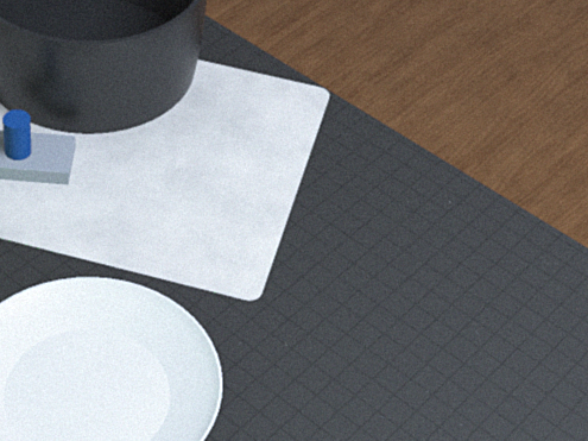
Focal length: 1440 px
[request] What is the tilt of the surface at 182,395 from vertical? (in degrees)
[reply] 68°
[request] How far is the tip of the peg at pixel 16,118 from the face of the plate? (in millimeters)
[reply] 40 millimetres
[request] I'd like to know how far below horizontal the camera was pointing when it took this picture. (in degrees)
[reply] 46°
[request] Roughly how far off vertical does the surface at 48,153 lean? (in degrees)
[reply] 90°
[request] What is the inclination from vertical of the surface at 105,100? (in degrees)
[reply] 5°
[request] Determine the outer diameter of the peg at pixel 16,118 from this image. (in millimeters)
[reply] 25 millimetres
